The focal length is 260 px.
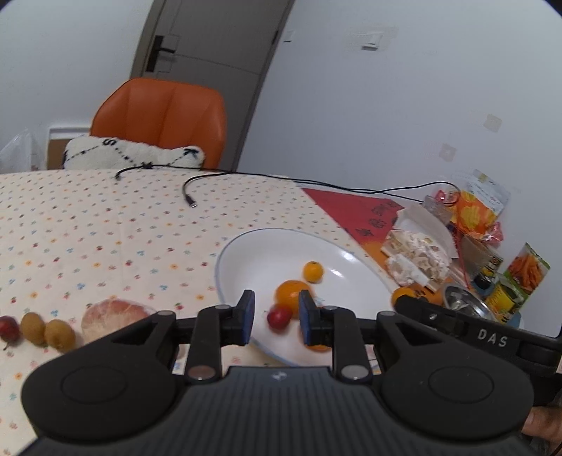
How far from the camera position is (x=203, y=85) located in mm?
1380

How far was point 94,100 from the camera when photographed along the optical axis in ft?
3.523

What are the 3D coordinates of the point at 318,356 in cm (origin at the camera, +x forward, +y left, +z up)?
(21.9, -3.5, -11.1)

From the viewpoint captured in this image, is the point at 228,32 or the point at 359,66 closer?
the point at 359,66

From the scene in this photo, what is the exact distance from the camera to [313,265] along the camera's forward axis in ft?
1.006

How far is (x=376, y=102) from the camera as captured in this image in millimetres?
907

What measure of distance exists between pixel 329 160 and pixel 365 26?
70.1cm

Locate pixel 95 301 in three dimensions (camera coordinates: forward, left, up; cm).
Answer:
(18.8, 16.6, -6.0)

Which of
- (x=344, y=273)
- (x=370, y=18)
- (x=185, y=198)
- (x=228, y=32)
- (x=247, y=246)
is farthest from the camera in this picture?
(x=228, y=32)

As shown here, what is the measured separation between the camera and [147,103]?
70.5 cm

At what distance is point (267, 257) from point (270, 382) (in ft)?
0.819

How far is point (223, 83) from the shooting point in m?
1.433

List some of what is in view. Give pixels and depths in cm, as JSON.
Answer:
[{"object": "peeled citrus", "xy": [112, 316], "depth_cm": 16.8}, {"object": "smaller orange fruit", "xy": [313, 272], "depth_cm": 30.4}, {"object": "orange chair", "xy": [165, 123], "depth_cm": 76.0}, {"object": "white plate", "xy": [246, 253], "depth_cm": 28.4}, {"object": "small red fruit", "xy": [279, 317], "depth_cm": 22.6}]

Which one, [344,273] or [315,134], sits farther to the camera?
[315,134]

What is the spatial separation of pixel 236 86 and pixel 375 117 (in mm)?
1003

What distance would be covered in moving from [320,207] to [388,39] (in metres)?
0.884

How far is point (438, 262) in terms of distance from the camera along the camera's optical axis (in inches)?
15.39

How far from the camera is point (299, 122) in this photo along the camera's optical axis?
50.96 inches
